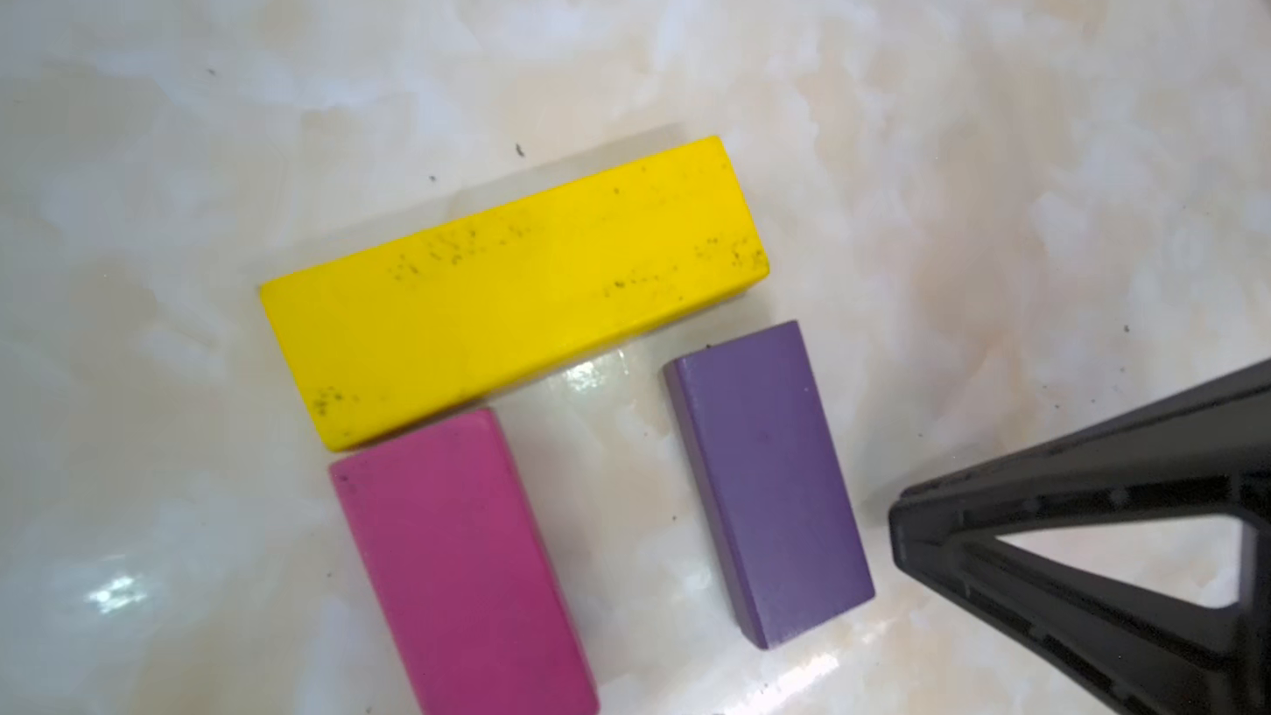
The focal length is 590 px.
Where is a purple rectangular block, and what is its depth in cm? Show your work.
Position in the image: (745, 393)
Edge pixels: (729, 342), (811, 627)
Apparent size = √((811 - 729)² + (627 - 342)²) = 297 px
Physical size ≈ 5.8 cm
Distance = focal length × physical size / apparent size = 590 × 5.8 / 297 = 11.5 cm
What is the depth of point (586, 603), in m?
0.126
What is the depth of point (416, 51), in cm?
12.1
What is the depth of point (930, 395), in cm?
15.1
